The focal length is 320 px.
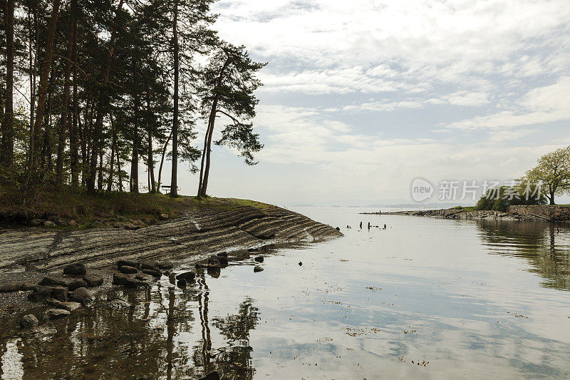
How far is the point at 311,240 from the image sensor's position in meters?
36.3

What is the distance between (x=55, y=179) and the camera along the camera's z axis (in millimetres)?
20750

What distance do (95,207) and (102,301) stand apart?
49.1ft

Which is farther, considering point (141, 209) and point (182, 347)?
point (141, 209)

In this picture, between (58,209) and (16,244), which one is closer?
(16,244)

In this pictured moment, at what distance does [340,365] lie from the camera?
7.26 meters

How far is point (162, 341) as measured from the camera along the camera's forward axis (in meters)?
7.86

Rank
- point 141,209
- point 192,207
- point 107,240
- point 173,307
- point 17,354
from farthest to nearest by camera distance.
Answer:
point 192,207 > point 141,209 > point 107,240 > point 173,307 > point 17,354

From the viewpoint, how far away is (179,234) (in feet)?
76.4

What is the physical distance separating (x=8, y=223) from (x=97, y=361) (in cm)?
1626

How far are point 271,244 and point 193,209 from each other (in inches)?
344

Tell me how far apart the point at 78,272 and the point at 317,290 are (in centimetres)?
1051

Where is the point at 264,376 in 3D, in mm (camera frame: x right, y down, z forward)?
(-423, 3892, 6621)

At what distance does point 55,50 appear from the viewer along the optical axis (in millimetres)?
20234

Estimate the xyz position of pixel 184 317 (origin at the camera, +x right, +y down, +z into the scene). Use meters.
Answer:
(-3.06, 3.90, 9.71)

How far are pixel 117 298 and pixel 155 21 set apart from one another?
3201 centimetres

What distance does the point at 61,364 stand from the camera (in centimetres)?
643

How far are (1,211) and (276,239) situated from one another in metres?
21.6

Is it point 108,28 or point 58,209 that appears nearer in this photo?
point 58,209

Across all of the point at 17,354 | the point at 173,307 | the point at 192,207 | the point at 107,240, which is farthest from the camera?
the point at 192,207

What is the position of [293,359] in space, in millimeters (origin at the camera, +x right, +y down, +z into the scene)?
(193, 4001, 7492)

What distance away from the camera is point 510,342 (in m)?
8.87

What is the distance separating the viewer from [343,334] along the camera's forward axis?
914 cm
